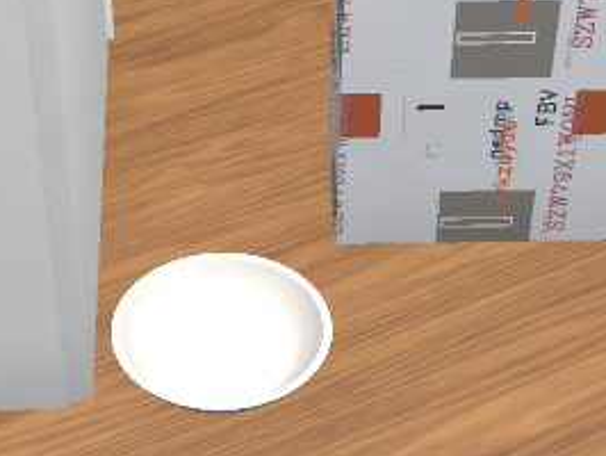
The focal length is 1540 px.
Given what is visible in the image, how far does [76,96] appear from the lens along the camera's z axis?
0.53 meters

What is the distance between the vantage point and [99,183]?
63.0 cm

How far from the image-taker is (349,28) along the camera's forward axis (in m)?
0.56

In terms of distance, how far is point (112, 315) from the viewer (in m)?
0.59

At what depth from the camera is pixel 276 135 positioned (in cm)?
67.7

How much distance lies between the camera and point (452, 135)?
589 mm

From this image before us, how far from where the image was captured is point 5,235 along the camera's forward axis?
50.0 cm
